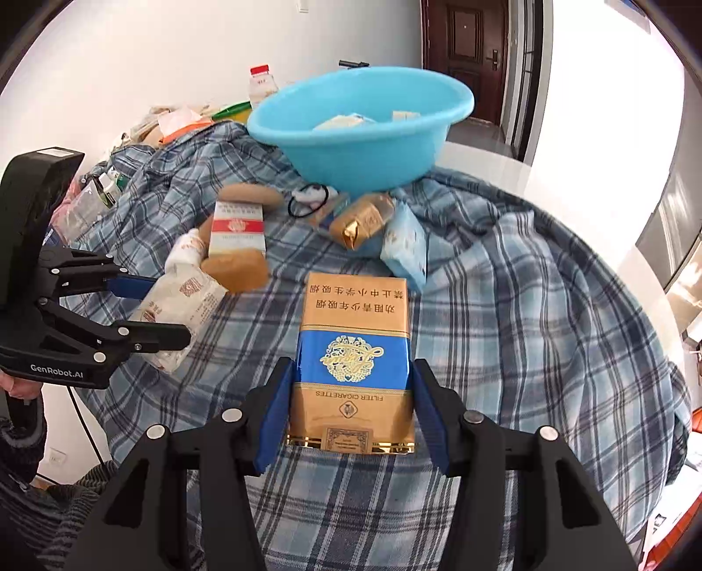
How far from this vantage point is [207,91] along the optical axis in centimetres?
66.4

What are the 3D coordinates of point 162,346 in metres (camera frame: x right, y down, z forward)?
(-0.115, 0.031, 0.135)

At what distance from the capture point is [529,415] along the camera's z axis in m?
0.150

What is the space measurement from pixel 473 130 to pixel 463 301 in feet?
11.681

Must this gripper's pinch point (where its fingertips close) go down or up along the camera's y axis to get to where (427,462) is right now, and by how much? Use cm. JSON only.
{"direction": "down", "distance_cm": 6.6}

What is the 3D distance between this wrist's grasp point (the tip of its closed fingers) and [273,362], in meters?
0.085

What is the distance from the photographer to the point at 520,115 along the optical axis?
2.000 metres

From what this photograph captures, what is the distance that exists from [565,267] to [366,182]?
9.83 inches

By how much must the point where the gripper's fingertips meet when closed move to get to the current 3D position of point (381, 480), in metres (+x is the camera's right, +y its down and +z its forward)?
(0.019, 0.078, 0.008)

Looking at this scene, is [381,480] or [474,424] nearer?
[474,424]

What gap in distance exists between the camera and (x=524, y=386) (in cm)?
15.8

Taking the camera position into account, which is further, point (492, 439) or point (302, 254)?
point (302, 254)

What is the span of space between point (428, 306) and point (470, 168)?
320 millimetres

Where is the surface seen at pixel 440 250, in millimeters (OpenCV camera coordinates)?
(82, -41, 233)

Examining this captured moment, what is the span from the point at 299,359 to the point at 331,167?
24.2cm

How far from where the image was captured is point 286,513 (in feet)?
0.407

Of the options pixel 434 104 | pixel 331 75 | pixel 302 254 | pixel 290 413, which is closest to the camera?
pixel 290 413

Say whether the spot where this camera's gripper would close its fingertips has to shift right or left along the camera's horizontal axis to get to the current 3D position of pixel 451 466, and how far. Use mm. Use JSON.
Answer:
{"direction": "right", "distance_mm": 28}

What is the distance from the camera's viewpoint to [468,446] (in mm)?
65

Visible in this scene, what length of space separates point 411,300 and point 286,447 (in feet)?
0.496

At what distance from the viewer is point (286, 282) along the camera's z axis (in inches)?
9.68

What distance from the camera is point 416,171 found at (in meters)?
0.304

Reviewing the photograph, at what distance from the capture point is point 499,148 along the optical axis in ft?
7.641

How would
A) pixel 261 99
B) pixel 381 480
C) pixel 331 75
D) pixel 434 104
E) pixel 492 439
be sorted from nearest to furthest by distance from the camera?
pixel 492 439 → pixel 381 480 → pixel 434 104 → pixel 331 75 → pixel 261 99

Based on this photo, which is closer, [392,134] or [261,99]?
[392,134]

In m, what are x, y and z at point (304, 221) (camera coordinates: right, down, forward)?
(-0.053, -0.086, 0.306)

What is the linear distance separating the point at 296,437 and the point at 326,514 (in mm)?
78
